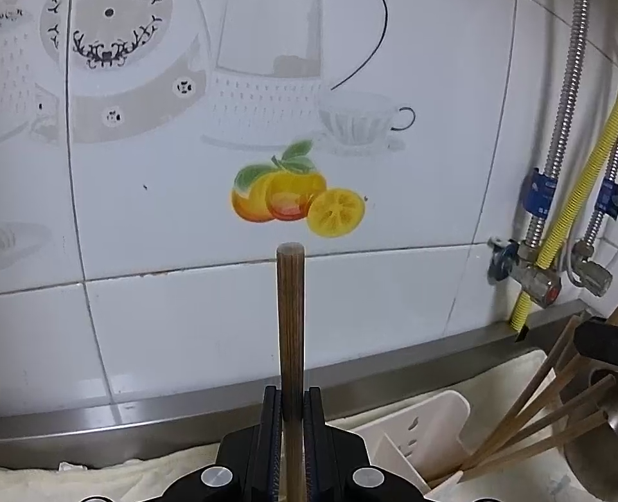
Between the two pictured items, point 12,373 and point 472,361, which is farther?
point 472,361

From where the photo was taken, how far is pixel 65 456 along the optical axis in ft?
0.760

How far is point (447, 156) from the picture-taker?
0.304 meters

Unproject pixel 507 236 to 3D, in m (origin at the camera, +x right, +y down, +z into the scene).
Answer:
(0.209, -0.020, 0.380)

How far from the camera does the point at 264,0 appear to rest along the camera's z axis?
20.0cm

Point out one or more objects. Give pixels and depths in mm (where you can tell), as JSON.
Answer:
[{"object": "white slotted utensil holder", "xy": [423, 430], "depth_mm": 288}, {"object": "brown wooden chopstick", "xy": [290, 321]}, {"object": "pale cloth", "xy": [33, 501], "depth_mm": 207}]

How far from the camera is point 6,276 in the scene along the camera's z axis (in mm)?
197

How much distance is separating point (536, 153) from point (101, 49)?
381 millimetres

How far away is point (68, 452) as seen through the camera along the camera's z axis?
232mm

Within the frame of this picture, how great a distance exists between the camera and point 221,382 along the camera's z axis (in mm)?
307

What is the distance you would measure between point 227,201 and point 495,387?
1.285 feet

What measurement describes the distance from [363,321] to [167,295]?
6.77 inches

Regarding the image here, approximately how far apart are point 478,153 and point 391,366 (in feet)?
0.694

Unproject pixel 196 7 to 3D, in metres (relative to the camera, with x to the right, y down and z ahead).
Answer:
(-0.061, -0.140, 0.187)

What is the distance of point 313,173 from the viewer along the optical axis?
263 mm

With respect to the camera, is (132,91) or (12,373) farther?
(12,373)

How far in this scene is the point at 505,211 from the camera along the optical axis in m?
0.362

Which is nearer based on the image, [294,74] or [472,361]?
[294,74]
